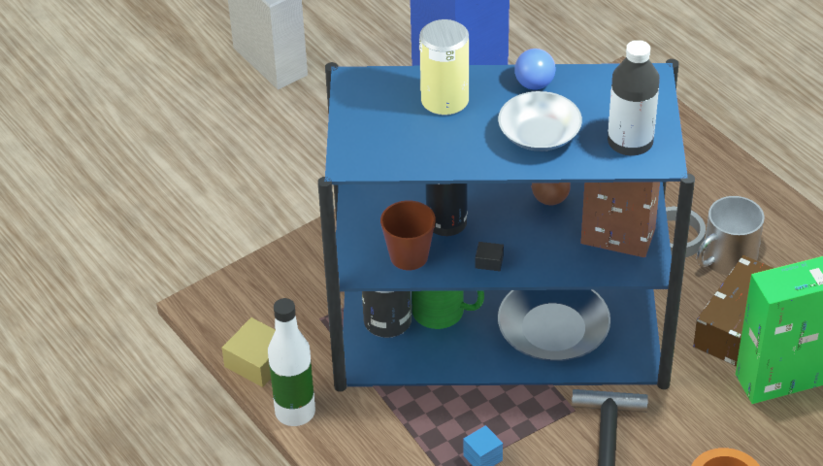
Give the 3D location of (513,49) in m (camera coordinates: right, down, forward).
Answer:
(0.263, -0.472, 4.786)

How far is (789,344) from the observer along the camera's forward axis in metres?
2.675

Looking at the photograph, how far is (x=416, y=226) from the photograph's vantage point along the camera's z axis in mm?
2671

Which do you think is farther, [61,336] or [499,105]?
[61,336]

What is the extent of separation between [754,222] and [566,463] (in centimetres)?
53.4

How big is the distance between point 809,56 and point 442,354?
223.8cm

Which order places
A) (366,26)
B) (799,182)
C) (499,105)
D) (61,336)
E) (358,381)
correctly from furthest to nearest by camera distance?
1. (366,26)
2. (799,182)
3. (61,336)
4. (358,381)
5. (499,105)

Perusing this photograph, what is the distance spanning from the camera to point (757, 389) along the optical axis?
8.957 ft

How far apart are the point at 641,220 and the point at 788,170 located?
1932 millimetres

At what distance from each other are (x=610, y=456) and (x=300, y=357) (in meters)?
0.465

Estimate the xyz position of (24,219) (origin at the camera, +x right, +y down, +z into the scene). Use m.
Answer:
(-0.912, -0.031, 4.393)

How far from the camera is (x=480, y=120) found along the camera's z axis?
2.561m

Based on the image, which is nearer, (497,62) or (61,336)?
(61,336)

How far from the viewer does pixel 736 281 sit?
2.836 meters

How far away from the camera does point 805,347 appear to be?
8.829ft

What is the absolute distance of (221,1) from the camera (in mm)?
4948

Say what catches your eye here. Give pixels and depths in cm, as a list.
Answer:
- cup [408, 233]: 268.1 cm
- mug [731, 233]: 286.9 cm

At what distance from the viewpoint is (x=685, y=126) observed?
3175mm
